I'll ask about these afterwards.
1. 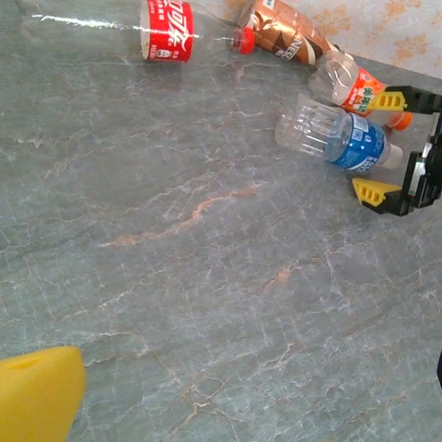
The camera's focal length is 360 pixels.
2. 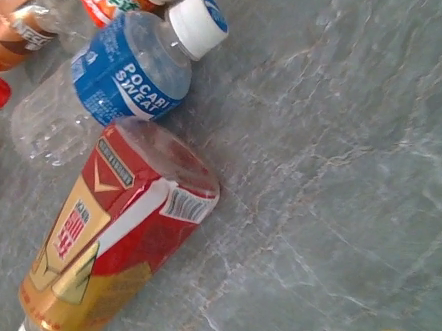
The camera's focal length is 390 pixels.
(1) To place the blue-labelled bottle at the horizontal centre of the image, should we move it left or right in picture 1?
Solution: Left
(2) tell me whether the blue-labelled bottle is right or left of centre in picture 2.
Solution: Left
